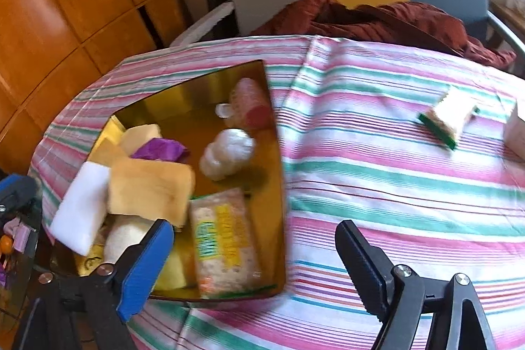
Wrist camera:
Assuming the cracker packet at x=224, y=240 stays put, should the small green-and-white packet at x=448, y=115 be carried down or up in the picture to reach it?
Down.
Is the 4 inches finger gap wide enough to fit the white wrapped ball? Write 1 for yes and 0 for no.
1
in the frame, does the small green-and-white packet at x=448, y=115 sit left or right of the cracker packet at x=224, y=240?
Right.
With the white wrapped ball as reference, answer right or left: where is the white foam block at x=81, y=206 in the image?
Left.
